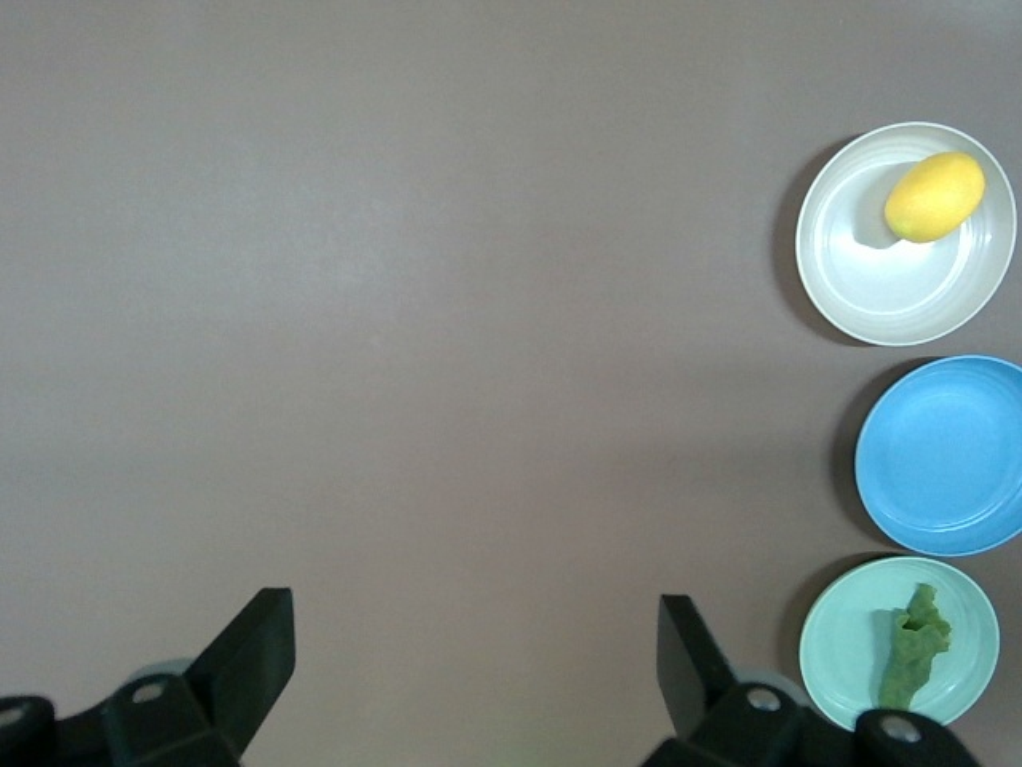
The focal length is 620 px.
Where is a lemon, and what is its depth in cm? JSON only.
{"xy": [938, 192], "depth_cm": 50.8}
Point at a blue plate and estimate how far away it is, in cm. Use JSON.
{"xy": [938, 454], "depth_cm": 59.8}
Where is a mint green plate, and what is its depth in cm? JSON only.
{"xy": [847, 631], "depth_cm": 62.5}
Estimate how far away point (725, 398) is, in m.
0.60
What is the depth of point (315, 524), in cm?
62.2
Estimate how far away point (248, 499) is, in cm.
61.9
